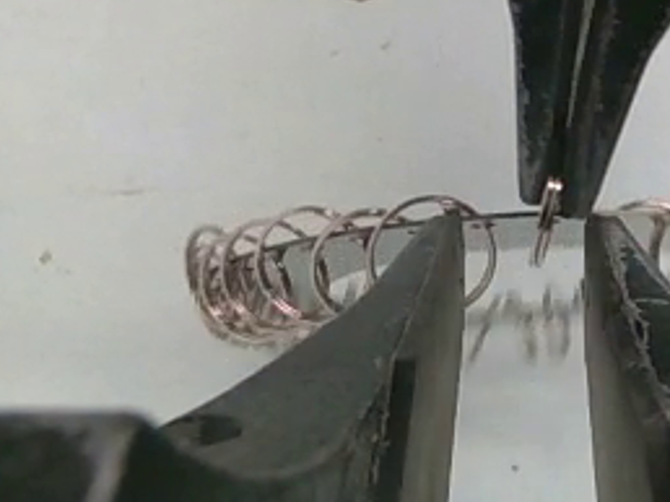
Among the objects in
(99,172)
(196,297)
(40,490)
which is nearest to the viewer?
(40,490)

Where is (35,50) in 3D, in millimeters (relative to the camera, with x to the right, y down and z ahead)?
(-116, -79, 418)

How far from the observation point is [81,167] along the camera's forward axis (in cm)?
39.8

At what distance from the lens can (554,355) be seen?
0.34 m

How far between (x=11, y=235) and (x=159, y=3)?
4.13 inches

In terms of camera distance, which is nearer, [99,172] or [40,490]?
[40,490]

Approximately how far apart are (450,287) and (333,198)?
238mm

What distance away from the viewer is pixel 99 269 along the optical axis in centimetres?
38.3

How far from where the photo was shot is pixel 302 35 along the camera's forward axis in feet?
1.32

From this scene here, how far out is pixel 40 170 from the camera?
400mm

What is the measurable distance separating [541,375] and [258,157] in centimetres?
13.1

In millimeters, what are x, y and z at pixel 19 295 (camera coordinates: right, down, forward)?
(-108, 14, 384)

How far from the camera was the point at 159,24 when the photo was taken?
1.357ft

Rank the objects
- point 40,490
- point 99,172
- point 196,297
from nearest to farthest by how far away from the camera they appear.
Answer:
point 40,490 < point 196,297 < point 99,172

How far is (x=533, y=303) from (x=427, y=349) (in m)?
0.25

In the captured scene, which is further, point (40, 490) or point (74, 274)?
point (74, 274)

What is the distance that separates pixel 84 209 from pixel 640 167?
7.99 inches

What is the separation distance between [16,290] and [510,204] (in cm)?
17.5

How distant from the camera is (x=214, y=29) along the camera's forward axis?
40.9 centimetres

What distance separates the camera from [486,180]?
14.54 inches

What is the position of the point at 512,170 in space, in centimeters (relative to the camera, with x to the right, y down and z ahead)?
(6.5, -2.9, 36.9)

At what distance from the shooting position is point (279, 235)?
37.5cm
